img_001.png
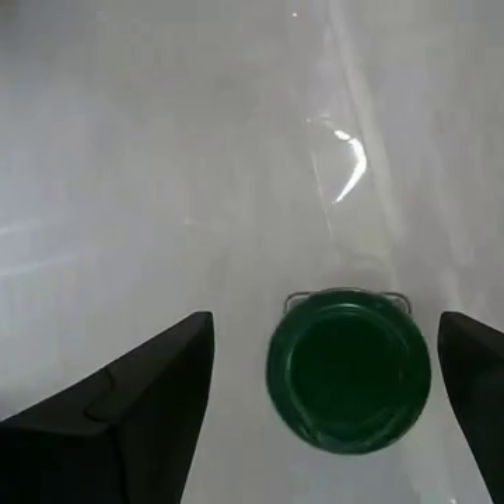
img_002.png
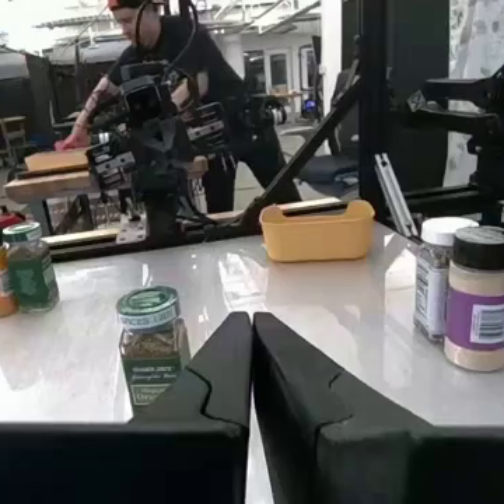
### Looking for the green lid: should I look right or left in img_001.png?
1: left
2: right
2

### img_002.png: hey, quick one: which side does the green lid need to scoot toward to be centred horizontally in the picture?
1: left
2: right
2

